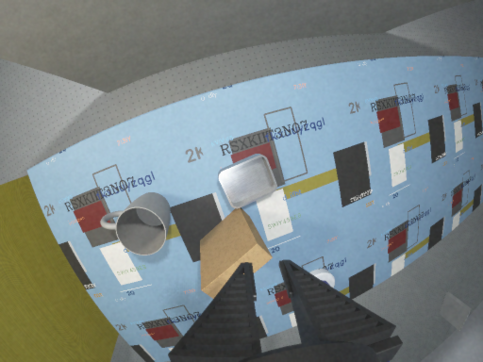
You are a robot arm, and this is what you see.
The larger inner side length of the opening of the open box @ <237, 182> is 8.0cm.
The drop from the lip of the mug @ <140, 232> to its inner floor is 9.5cm.
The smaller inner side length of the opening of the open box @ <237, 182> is 6.3cm.
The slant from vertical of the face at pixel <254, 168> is 90 deg.
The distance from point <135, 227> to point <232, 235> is 16.8cm.
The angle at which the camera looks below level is 74 deg.
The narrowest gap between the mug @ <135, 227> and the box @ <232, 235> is 6.7cm.
